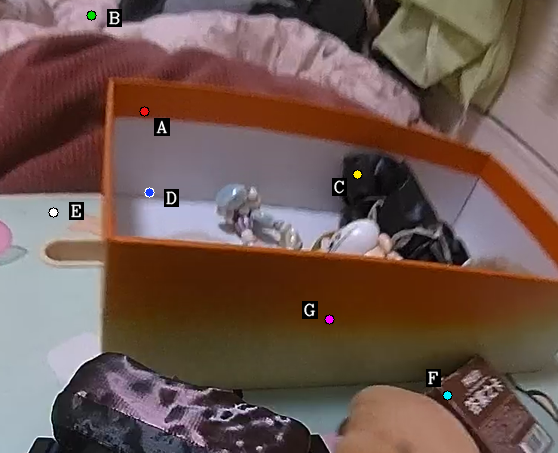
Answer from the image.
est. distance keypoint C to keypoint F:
4.9 inches
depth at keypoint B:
31.0 inches
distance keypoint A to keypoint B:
29.3 inches
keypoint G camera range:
5.5 inches
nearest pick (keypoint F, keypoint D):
keypoint F
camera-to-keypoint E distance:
8.4 inches
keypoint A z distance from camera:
8.1 inches
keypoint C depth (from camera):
9.6 inches
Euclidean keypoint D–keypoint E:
2.0 inches
